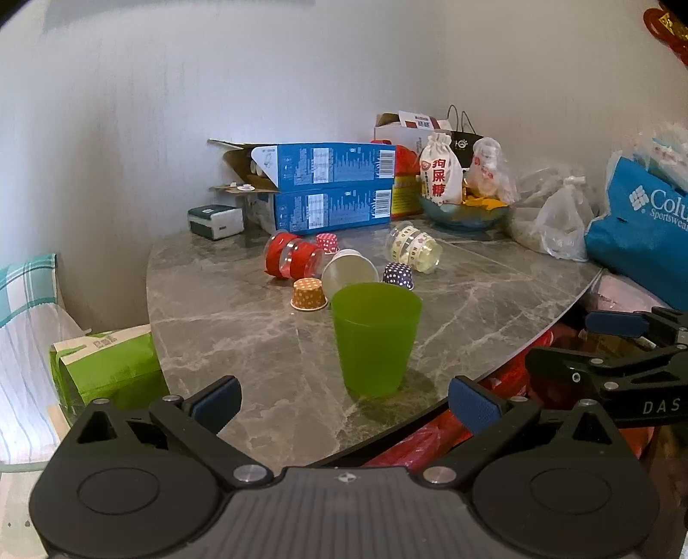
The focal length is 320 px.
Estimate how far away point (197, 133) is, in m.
0.679
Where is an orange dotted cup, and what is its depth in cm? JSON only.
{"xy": [306, 297], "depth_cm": 40.0}
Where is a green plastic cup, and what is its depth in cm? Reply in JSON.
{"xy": [373, 311], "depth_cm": 27.3}
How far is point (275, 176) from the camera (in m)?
0.594
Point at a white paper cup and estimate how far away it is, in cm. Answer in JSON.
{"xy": [347, 268], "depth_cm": 39.1}
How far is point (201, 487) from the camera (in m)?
0.051
